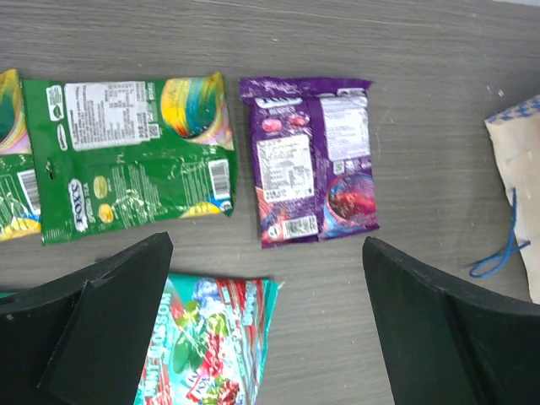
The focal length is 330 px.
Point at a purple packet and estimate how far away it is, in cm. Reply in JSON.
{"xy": [308, 122], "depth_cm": 31.2}
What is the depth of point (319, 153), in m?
0.316
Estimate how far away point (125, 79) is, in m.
0.299
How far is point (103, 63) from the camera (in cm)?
29.4
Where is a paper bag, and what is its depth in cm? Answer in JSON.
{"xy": [515, 128], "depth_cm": 38.1}
